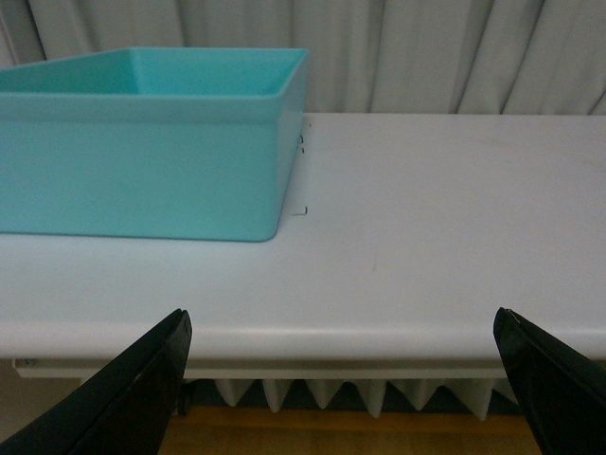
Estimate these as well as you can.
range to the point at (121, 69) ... 50.5 cm
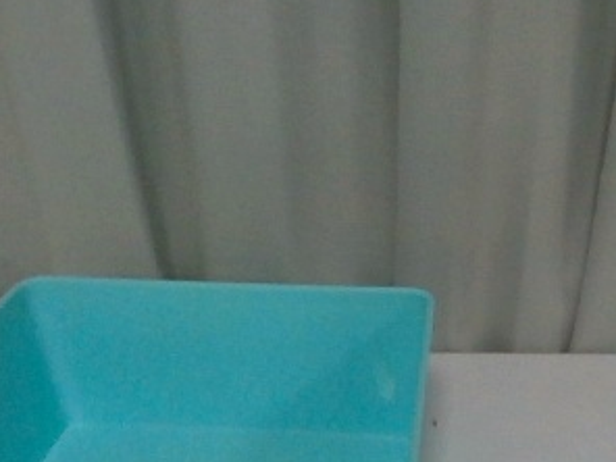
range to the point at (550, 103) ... 50.3 cm
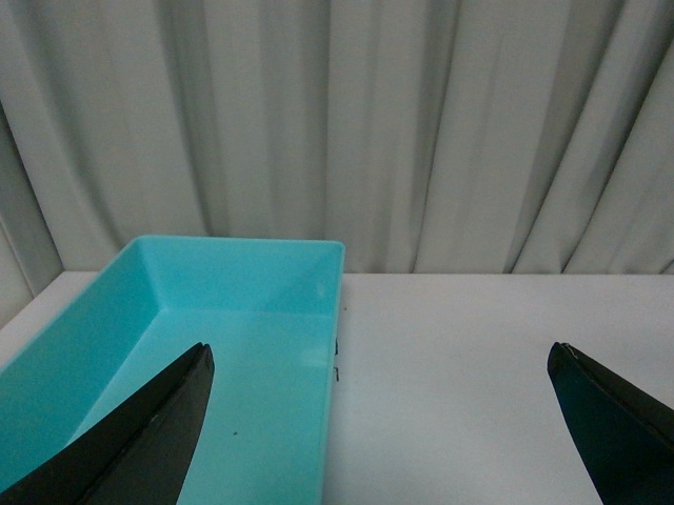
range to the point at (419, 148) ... 51.5 cm
